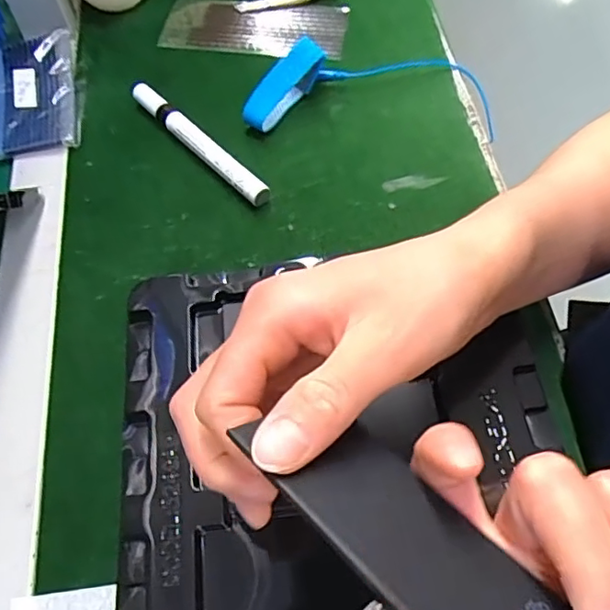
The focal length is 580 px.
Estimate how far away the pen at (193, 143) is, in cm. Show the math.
Edges: (134, 85), (266, 201)
Actual size parallel to the image plane: about 12.4 cm
Size in the image = sqrt((266 - 134)^2 + (201 - 85)^2) = 176 px
Distance = focal length * actual size / size in the image = 580 * 12.4 / 176 = 40.9 cm
